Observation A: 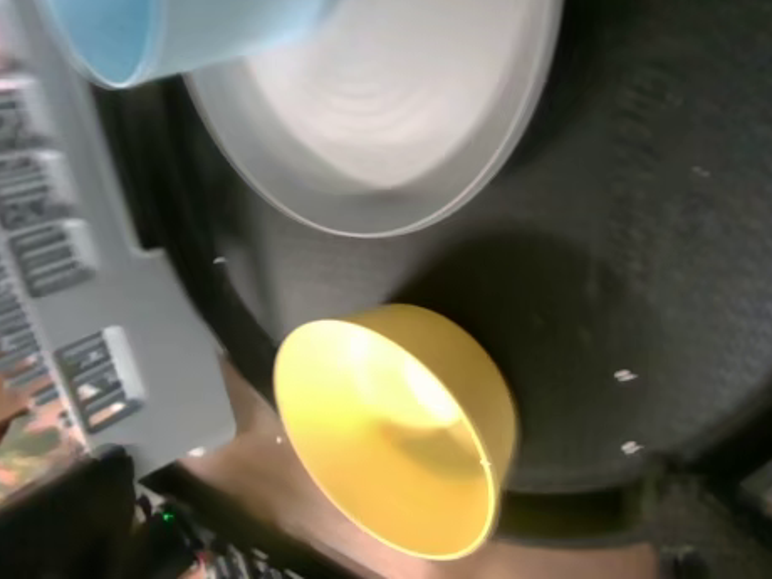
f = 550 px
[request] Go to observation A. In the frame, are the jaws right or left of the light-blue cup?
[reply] right
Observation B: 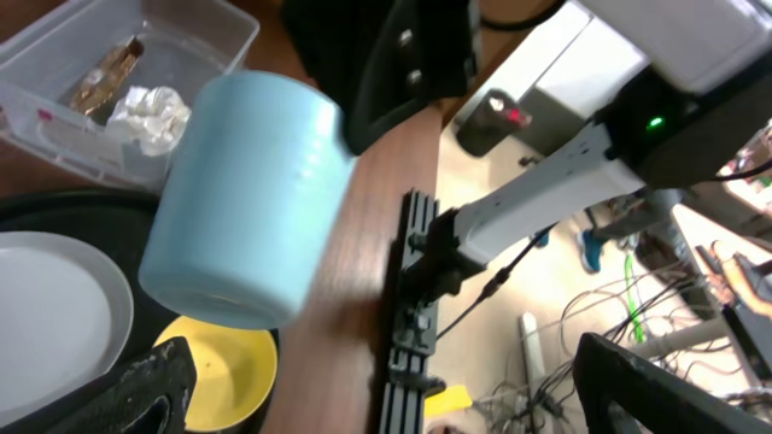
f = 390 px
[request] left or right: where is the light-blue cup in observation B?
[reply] left
